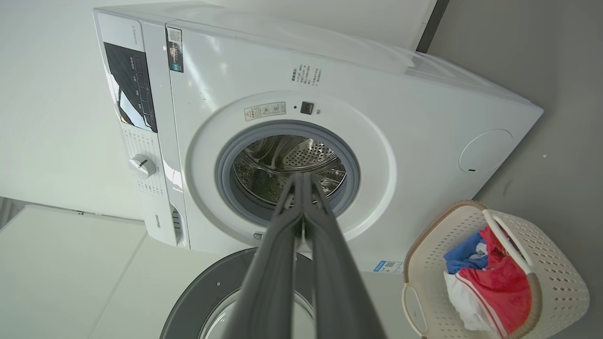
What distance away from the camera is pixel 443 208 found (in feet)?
1.908

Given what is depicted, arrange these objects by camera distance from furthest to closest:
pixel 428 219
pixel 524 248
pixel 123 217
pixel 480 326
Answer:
1. pixel 123 217
2. pixel 428 219
3. pixel 480 326
4. pixel 524 248

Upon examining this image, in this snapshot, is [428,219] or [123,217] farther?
[123,217]

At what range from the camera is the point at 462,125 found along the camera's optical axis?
44.3cm

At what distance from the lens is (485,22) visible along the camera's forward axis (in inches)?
24.93

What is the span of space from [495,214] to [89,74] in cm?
152.4

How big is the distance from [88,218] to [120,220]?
217 millimetres

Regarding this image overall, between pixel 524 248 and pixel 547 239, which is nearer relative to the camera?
pixel 524 248

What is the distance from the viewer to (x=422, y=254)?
581 mm

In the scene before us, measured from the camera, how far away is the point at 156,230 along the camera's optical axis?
0.660 m

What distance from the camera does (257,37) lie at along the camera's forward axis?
367 mm

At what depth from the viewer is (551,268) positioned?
1.076 ft

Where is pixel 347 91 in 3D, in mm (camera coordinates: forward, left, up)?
(400, -81, 130)

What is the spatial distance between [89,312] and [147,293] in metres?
0.290

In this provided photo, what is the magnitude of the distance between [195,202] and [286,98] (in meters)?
0.349

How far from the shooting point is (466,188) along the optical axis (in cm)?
54.2

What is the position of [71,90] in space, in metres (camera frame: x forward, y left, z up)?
(1.071, 1.089, 0.367)
